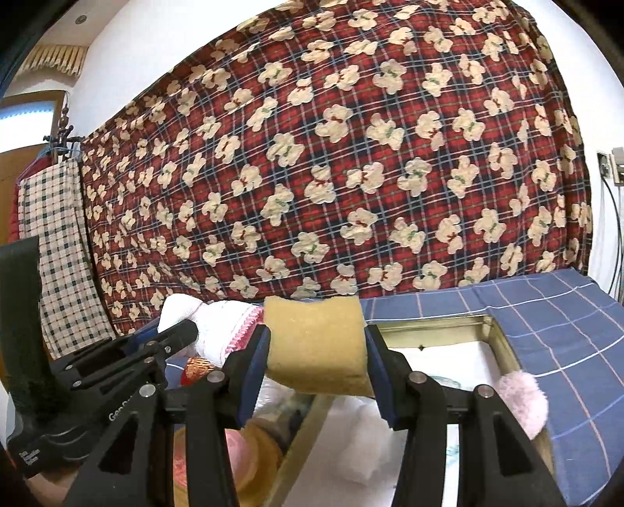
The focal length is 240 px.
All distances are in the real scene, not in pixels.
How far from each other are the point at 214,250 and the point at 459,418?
58.4 cm

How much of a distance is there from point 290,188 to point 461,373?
427 millimetres

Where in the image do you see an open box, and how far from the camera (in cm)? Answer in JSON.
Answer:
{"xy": [503, 347], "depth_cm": 19.6}

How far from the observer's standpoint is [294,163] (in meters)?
0.436

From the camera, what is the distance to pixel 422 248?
0.453 m

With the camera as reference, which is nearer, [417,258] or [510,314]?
[510,314]

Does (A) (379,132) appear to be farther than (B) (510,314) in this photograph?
Yes

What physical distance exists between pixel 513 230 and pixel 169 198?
83.4 cm

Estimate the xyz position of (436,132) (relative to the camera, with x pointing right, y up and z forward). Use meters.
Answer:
(0.233, 0.259, 0.360)

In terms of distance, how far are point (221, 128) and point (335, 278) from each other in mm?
440

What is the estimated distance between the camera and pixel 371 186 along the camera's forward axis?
428mm

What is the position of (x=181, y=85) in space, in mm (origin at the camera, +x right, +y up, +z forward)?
(-377, 517, 447)

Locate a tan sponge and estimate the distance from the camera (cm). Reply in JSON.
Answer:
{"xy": [318, 347], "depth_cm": 11.0}

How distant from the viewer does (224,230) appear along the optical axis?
522 mm

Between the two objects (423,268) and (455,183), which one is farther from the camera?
(423,268)

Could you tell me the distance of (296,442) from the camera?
153 millimetres

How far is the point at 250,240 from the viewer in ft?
1.703

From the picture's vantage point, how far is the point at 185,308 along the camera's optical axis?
173 mm

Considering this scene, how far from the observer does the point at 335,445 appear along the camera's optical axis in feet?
0.589
